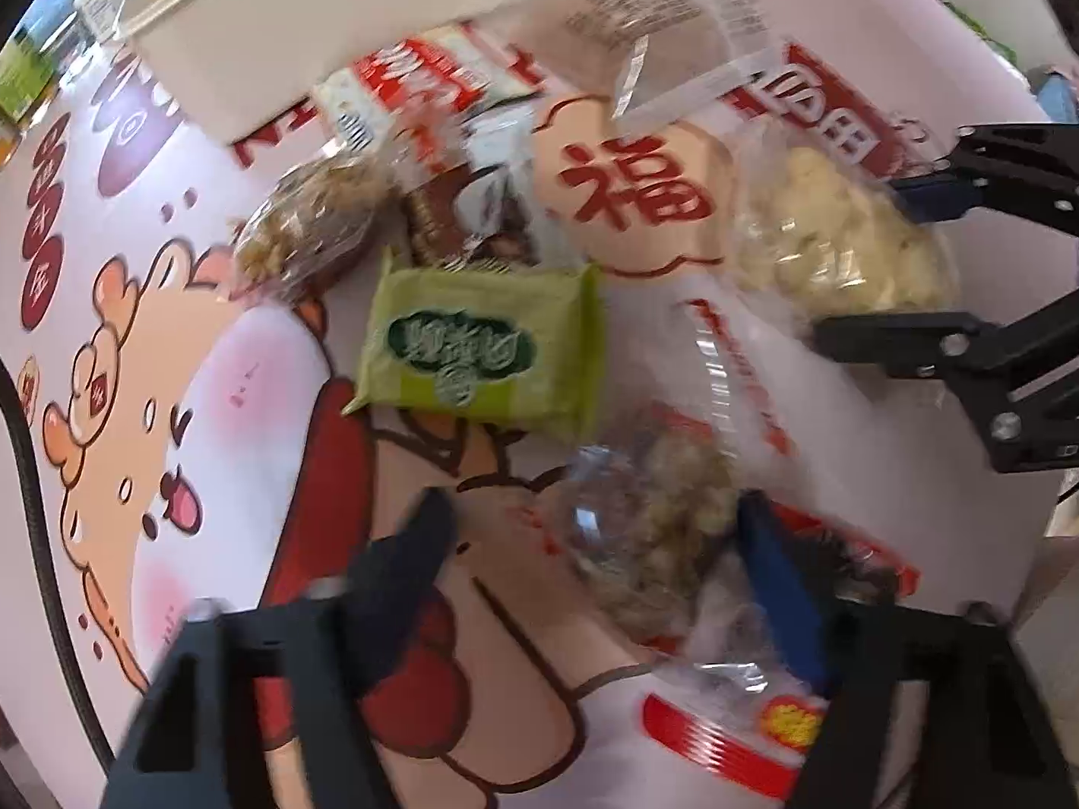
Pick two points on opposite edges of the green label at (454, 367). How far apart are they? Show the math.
True size ≈ 2.2 cm
Edges: (447, 403), (467, 313)
Apparent size = √((467 − 447)² + (403 − 313)²) = 92 px
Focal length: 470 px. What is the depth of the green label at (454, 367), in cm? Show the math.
Depth = focal length × true size ÷ apparent size = 470 × 2.2 ÷ 92 = 11.2 cm
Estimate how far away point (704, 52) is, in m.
0.132
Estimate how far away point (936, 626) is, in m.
0.057
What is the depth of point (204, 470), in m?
0.110
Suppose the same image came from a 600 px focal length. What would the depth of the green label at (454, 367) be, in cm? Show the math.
Depth = focal length × true size ÷ apparent size = 600 × 2.2 ÷ 92 = 14.3 cm
